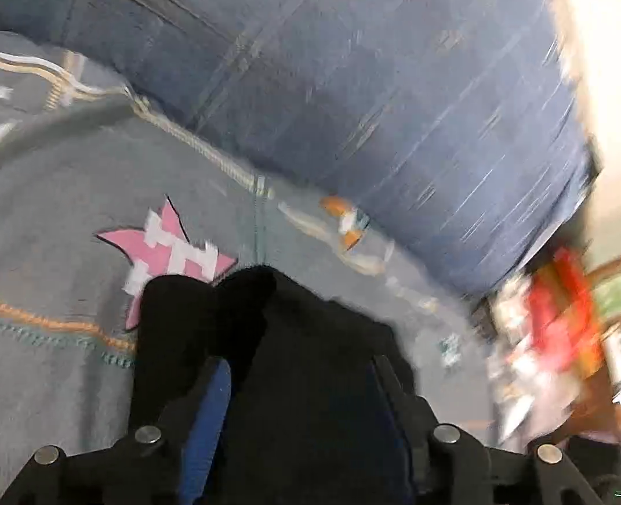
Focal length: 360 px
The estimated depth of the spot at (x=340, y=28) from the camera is 29.3 cm.
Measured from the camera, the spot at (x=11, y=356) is 11.5 cm away.
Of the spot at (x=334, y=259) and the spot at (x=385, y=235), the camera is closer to the spot at (x=334, y=259).
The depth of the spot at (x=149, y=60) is 25.8 cm.
